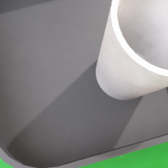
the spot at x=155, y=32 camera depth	21.4 centimeters.
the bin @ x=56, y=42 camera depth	23.7 centimeters.
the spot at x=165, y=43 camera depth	21.3 centimeters.
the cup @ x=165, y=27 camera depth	20.5 centimeters.
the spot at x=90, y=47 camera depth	24.0 centimeters.
